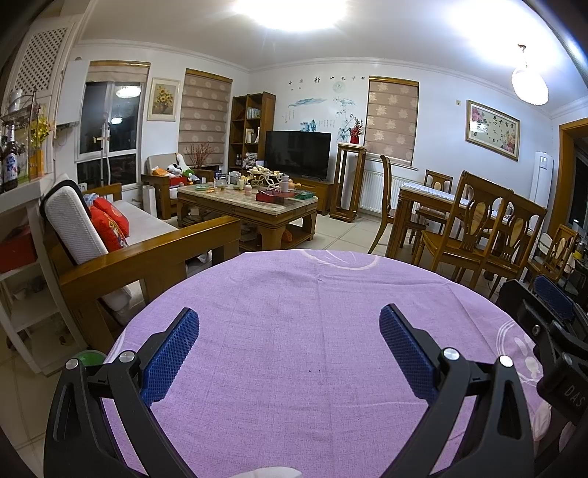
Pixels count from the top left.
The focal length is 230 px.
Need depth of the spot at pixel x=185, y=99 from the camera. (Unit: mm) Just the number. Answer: 2982
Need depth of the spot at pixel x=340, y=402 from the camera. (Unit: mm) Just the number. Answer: 166
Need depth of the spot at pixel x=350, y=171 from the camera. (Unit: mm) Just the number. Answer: 3304
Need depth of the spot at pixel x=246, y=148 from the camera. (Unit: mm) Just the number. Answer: 4086
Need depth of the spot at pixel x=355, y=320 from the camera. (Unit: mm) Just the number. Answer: 270
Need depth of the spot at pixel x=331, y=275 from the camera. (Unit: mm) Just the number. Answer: 360
